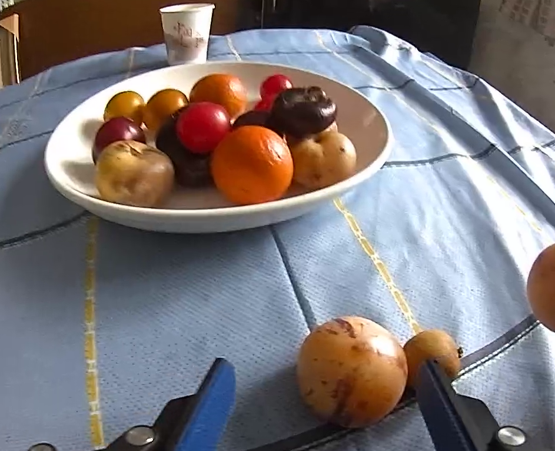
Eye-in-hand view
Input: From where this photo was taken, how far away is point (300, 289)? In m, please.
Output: 0.182 m.
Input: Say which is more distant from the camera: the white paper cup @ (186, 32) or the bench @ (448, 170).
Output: The white paper cup.
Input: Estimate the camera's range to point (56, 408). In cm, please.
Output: 12.7 cm.
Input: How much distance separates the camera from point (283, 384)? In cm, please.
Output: 14.5 cm.
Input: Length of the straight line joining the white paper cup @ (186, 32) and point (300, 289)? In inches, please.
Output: 15.7 in.
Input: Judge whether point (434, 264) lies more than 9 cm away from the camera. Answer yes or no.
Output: Yes.
